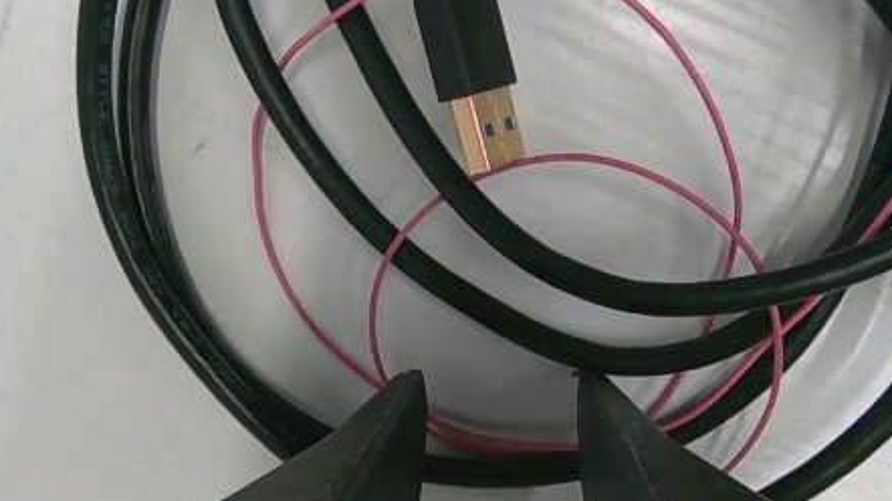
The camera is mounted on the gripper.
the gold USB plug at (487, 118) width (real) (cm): 1.0
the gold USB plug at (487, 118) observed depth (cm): 13.2
